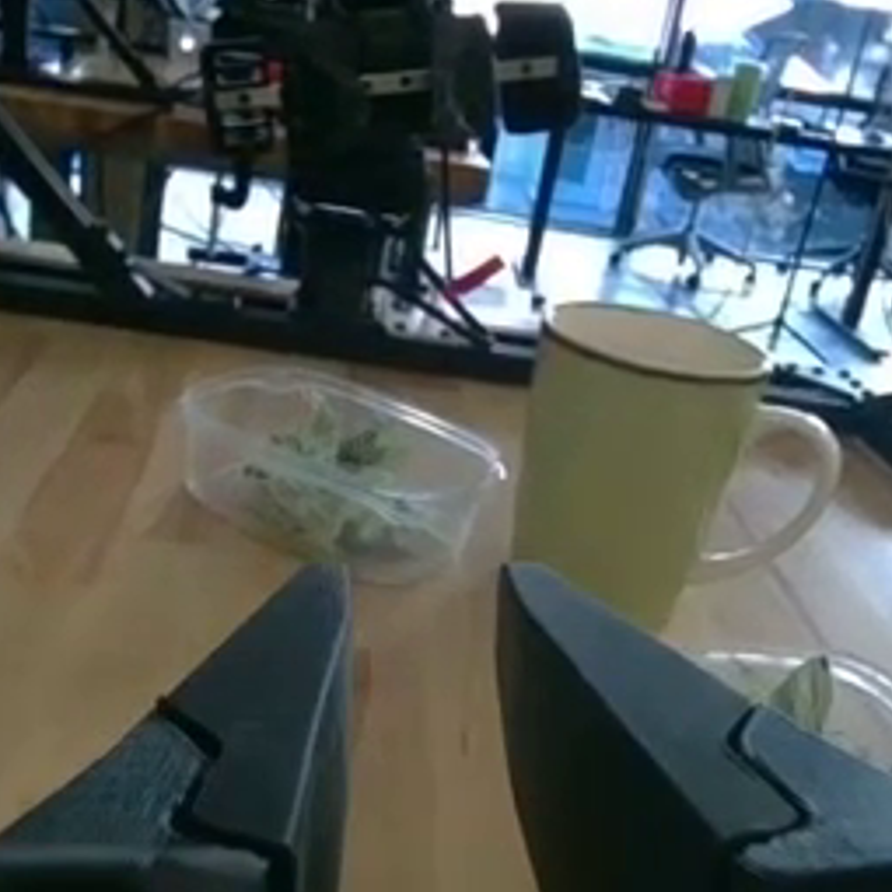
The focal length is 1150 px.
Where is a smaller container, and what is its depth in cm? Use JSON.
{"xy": [334, 470], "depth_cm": 49.6}
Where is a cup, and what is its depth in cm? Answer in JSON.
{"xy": [645, 418], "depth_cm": 43.4}
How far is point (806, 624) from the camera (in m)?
0.51
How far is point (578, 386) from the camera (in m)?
0.45
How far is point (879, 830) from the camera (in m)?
0.06
